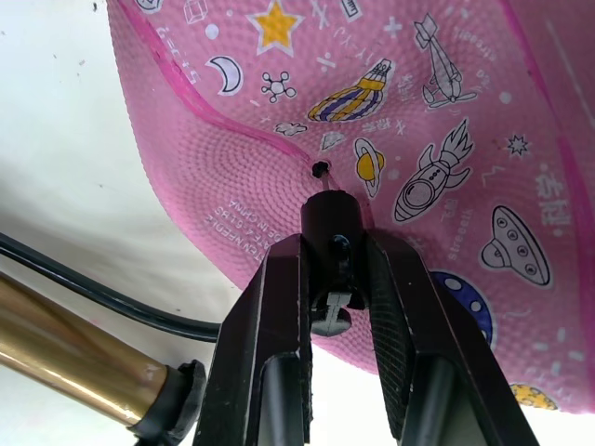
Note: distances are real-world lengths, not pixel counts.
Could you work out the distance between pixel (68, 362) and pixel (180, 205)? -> Roughly 10.1 centimeters in a straight line.
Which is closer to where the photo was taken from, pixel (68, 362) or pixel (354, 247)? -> Pixel (354, 247) is the nearer one.
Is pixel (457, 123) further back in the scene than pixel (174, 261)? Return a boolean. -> False
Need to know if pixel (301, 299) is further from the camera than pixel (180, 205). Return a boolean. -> False
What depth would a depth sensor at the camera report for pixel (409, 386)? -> It's about 6.2 centimeters away.
